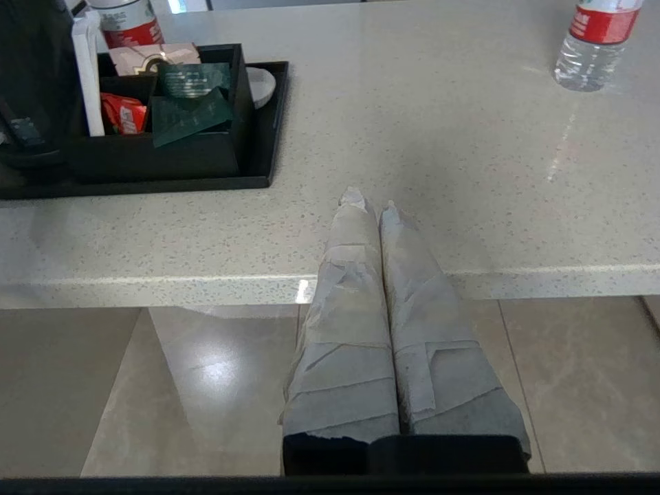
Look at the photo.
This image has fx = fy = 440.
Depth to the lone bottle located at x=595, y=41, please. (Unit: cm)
Around 43.5 cm.
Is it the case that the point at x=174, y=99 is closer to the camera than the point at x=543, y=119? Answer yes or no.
yes
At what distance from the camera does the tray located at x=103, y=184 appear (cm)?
It's about 39.2 cm away.
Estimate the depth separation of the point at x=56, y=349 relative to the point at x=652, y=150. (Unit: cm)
My estimate is 59.6 cm.
